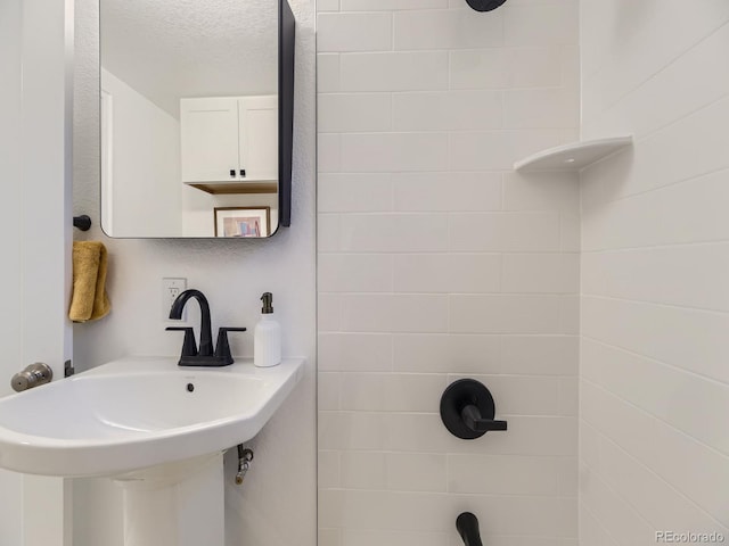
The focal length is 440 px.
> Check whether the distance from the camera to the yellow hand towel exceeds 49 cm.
Yes
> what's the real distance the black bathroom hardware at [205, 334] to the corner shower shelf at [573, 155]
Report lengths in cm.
97.4
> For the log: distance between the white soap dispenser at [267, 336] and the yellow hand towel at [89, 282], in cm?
48.4
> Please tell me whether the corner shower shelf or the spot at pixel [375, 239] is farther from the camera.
spot at pixel [375, 239]
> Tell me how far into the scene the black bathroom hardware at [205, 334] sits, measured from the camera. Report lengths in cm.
111.1
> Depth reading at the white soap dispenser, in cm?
107.2
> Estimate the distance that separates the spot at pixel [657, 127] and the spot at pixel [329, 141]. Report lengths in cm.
72.7
